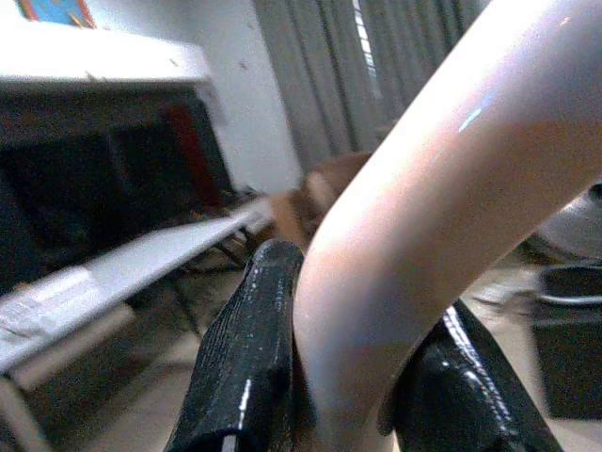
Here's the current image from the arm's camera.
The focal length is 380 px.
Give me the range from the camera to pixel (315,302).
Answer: It's roughly 6.1 cm from the lens.
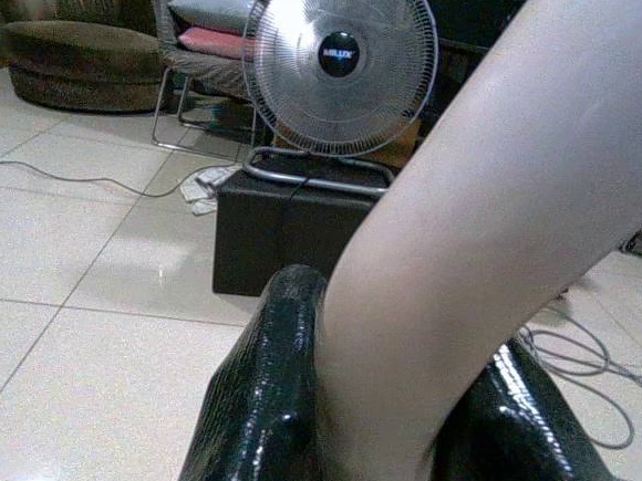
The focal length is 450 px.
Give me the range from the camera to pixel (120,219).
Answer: It's roughly 130.9 cm from the lens.
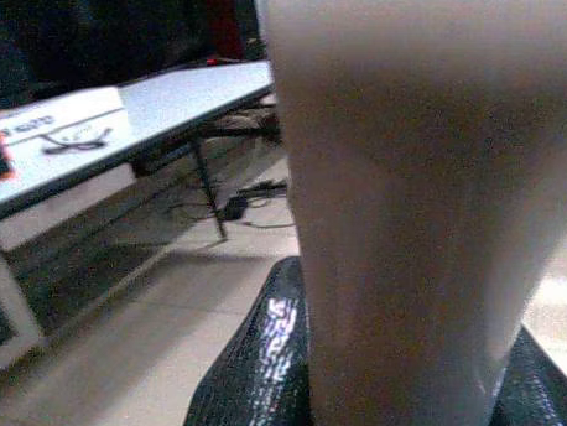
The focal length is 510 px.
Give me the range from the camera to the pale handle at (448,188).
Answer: It's roughly 4.9 cm from the lens.
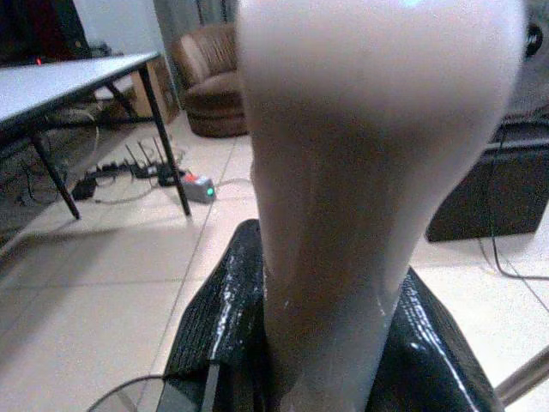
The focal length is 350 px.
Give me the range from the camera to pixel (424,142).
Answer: It's roughly 4.9 cm from the lens.
